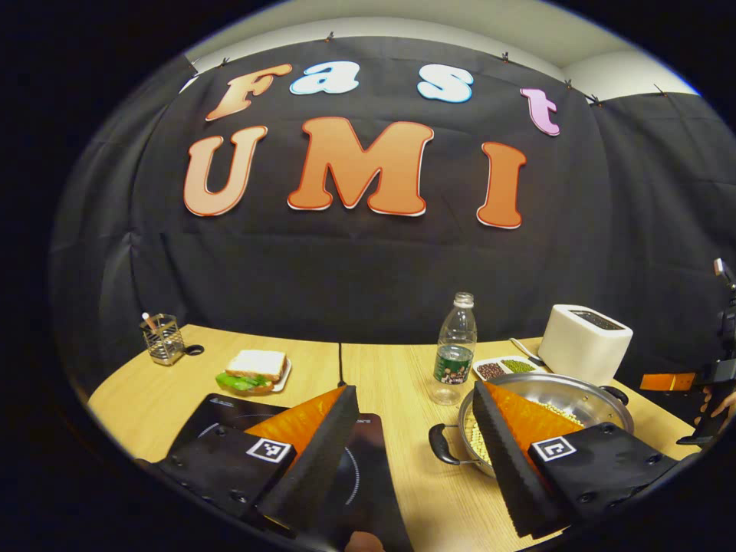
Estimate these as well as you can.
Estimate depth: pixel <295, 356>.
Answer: 51.9 centimetres
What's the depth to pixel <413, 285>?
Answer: 64.1 centimetres
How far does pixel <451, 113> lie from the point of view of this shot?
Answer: 53.4 centimetres
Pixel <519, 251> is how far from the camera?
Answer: 62.1 centimetres
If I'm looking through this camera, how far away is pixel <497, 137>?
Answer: 54.2 centimetres
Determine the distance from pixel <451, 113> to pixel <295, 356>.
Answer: 84.4 centimetres
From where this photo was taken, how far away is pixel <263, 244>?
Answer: 60.1 centimetres
